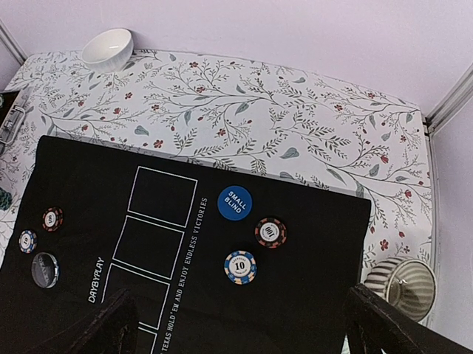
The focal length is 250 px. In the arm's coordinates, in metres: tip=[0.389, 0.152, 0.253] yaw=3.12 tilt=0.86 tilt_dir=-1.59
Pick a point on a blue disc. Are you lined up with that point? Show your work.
Blue disc: at (235, 202)
Spot straight below the gripper: (242, 288)
Gap right in the picture ≈ -0.007 m
Gap up in the picture ≈ 0.118 m
Picture right, in the arm's axes = (cos(yaw), sin(yaw)) = (cos(3.12), sin(3.12)) = (-1.000, 0.022)
Picture up, in the arm's axes = (-sin(yaw), cos(yaw)) = (-0.022, -1.000)
Move = gap right * picture right + gap up * picture up = -0.007 * (-1.000, 0.022) + 0.118 * (-0.022, -1.000) = (0.004, -0.118) m
New position = tip + move = (0.389, 0.152) + (0.004, -0.118) = (0.393, 0.034) m
Length of the move = sqrt(0.004^2 + (-0.118)^2) = 0.118 m
Lined up (within 0.02 m)? 0.118 >= 0.02, so no
